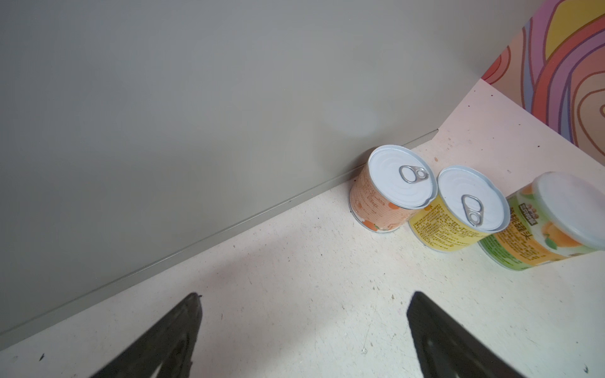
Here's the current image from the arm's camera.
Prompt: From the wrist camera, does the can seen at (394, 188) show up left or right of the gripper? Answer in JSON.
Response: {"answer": "right"}

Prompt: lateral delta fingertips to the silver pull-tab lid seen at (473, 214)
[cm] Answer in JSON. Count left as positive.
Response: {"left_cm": -17}

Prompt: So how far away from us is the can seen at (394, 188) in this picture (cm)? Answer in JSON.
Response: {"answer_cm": 21}

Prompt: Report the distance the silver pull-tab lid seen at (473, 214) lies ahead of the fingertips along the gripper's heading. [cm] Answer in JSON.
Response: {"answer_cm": 11}

